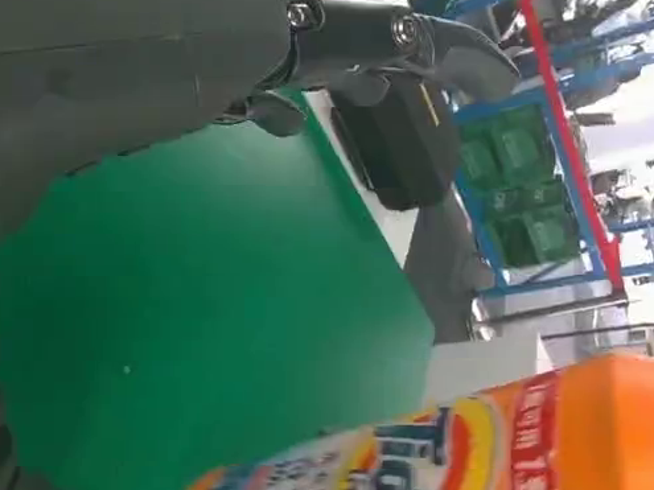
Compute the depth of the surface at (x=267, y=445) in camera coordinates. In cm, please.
I'd estimate 53.6 cm.

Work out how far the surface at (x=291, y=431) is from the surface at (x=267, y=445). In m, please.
Roughly 0.036 m.

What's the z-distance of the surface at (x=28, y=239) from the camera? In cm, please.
Its depth is about 39.1 cm.

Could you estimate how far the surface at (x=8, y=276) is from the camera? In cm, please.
Around 37.5 cm.

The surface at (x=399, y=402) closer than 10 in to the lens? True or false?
False

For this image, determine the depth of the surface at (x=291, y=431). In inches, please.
22.3 in.

